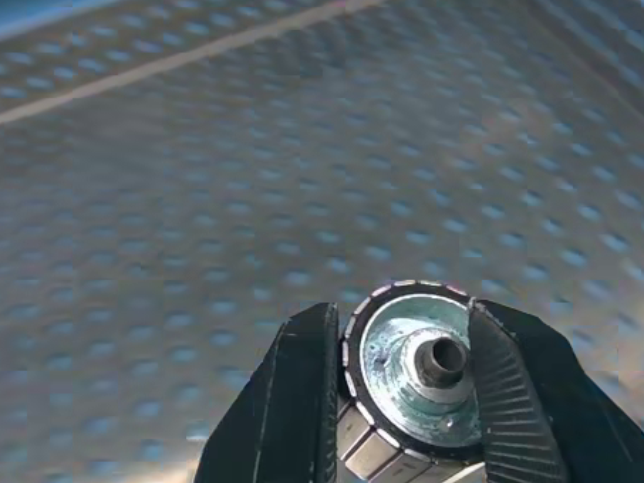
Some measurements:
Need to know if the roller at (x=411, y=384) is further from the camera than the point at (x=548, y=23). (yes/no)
No.
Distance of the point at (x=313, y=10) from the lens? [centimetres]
Close to 31.6 centimetres.
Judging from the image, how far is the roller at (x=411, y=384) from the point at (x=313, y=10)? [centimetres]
Best guess: 27.0 centimetres.
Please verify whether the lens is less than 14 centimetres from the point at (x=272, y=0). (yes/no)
No.
